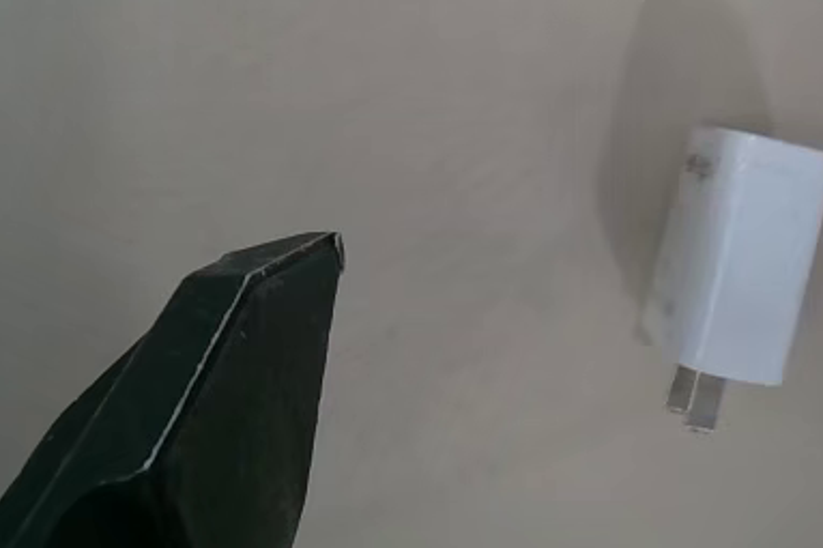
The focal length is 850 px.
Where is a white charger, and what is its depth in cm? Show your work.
Position in the image: (742, 254)
Edge pixels: (691, 423), (766, 136)
Size in pixels = sqrt((766 - 691)**2 + (423 - 136)**2) = 297 px
Actual size ~ 6.3 cm
Depth = focal length * actual size / size in pixels = 850 * 6.3 / 297 = 18.0 cm
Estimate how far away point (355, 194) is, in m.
0.190
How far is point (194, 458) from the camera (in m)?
0.062
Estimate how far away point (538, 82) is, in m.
0.193
